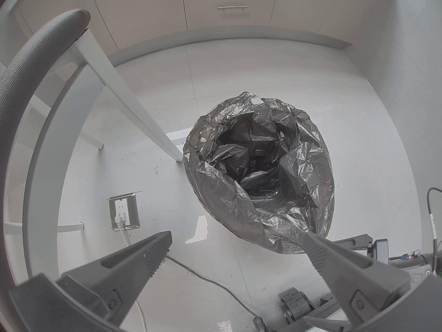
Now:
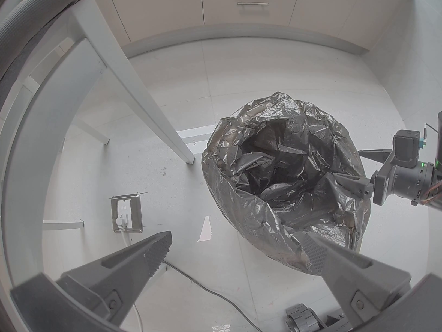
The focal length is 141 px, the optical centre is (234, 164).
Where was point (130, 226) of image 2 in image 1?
[127, 223]
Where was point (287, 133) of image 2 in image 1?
[254, 125]
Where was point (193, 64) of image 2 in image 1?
[179, 68]
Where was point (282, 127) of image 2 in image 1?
[250, 120]
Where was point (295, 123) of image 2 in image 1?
[260, 115]
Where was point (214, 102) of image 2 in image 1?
[199, 103]
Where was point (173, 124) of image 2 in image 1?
[162, 127]
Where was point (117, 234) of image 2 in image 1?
[116, 232]
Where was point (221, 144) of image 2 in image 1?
[200, 140]
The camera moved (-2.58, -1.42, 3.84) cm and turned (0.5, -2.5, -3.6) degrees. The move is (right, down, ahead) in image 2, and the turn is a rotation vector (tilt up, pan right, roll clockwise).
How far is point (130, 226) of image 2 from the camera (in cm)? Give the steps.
Match in image 1: (127, 223)
Lens distortion: too large to triangulate
Depth by eye ≈ 35.4 cm
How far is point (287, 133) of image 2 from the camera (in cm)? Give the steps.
Match in image 1: (254, 125)
Lens distortion: small
Corrected for the turn = (254, 125) rotated by (-0.5, 2.5, 3.6) degrees = (263, 128)
Disparity in x = 263 - 287 = -24 px
Pixels from centre = 263 - 234 = 29 px
Depth = (focal length × move right - pixels from centre × move ahead) / disparity = (141 × (-2.58) - 29 × 3.84) / (-24) = (-363.78 - 111.36) / (-24) = -475.14 / (-24) = 19.8 cm
